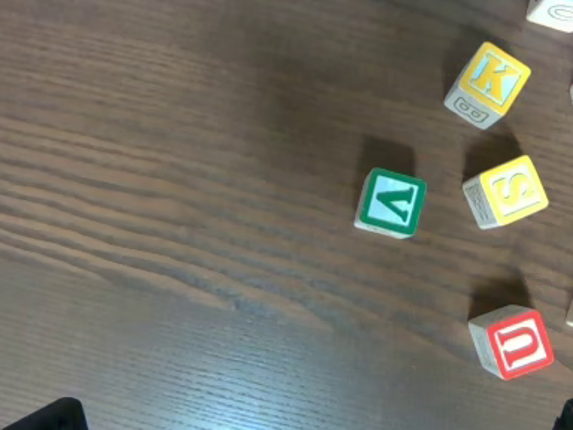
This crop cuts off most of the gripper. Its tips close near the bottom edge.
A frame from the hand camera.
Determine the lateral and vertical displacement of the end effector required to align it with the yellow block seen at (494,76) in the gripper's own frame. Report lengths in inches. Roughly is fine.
The in-plane displacement from the gripper axis to the yellow block seen at (494,76) amounts to 4 inches right and 2 inches up.

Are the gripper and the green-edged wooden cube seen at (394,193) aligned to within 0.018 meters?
no

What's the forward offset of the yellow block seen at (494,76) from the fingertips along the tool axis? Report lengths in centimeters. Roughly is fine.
The yellow block seen at (494,76) is 21 centimeters ahead.

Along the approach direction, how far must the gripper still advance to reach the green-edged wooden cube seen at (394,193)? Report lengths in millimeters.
The green-edged wooden cube seen at (394,193): 175 millimeters.

